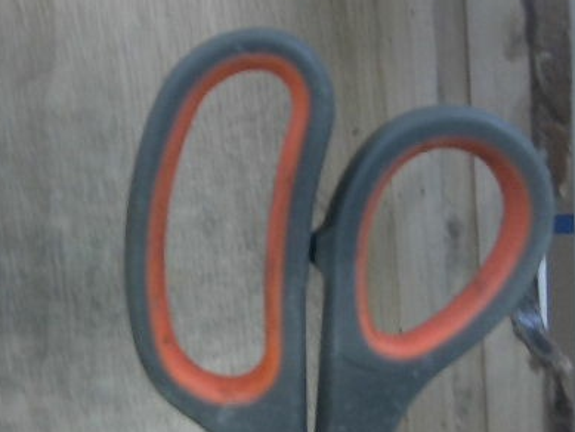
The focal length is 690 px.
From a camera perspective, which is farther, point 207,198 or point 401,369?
point 207,198

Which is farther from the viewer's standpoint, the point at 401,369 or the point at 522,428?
the point at 522,428

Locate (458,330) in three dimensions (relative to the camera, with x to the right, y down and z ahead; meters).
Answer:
(0.033, 0.022, 0.135)

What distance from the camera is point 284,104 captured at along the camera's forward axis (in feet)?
0.721

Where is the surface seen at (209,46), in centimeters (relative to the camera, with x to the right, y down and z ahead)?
(-1.5, -3.3, 13.5)

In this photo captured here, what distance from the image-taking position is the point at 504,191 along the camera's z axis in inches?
5.50

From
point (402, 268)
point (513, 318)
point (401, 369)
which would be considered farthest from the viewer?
point (402, 268)

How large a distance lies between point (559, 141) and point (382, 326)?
0.304ft

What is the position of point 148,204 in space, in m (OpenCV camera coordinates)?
(-0.029, -0.002, 0.140)

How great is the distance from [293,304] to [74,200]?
0.334 feet

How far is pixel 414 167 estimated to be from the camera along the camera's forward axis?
215 millimetres

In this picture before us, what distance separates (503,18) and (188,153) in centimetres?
9.8

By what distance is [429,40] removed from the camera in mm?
203

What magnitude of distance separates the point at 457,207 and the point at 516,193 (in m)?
0.061

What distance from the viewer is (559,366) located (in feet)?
0.578

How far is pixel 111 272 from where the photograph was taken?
0.694 ft

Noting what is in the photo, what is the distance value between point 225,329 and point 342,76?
90 mm

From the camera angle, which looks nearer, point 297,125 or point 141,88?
point 297,125

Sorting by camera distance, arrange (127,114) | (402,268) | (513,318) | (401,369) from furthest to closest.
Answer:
(402,268) → (127,114) → (513,318) → (401,369)

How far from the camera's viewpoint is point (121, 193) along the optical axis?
210mm

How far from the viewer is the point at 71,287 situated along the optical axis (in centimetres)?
20.9

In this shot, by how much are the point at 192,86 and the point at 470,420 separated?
13.9 centimetres

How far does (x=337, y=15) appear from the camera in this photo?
22.2cm
